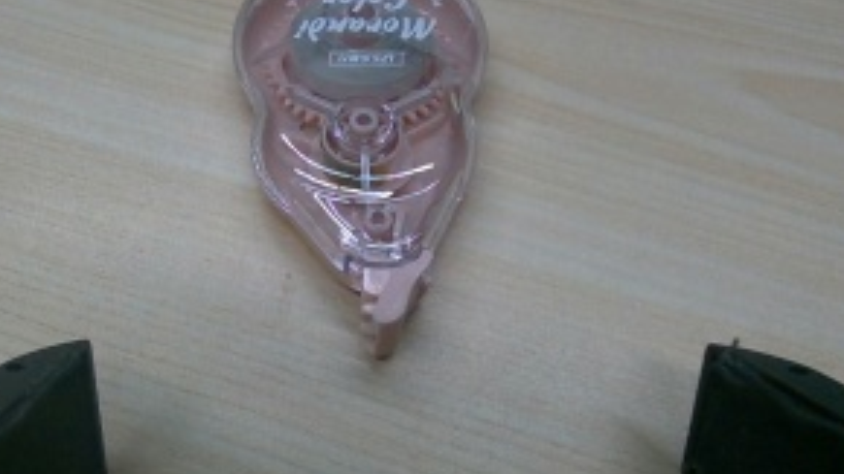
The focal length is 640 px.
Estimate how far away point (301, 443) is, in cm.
10.3
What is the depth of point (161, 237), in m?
0.121
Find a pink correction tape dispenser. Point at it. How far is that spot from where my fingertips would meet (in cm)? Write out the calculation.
Where the fingertips would meet: pixel (386, 362), depth ≈ 11.2 cm
Pink correction tape dispenser: pixel (362, 50), depth ≈ 12.3 cm
Forward = object depth - fingertip depth = 12.3 - 11.2 = 1.1 cm
Right of the fingertips ≈ -0.4 cm
Down from the fingertips ≈ -6.0 cm
Total distance = √(forward² + right² + down²) = √(1.1² + (-0.4)² + (-6.0)²) = 6.1 cm
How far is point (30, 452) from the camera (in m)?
0.068
